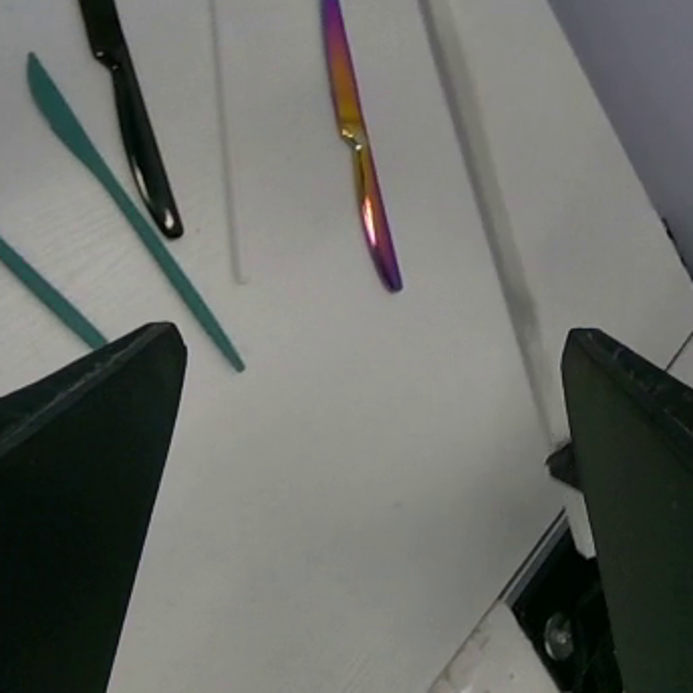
<question>After a horizontal flip of the picture, which one should I tell a viewer is the leftmost, the iridescent purple knife located at [359, 142] or the black knife located at [117, 59]?</question>
<answer>the iridescent purple knife</answer>
<question>If the iridescent purple knife located at [359, 142] were exchanged with the black knife located at [117, 59], would the iridescent purple knife located at [359, 142] have to travel leftward in the camera's view?</question>
<answer>yes</answer>
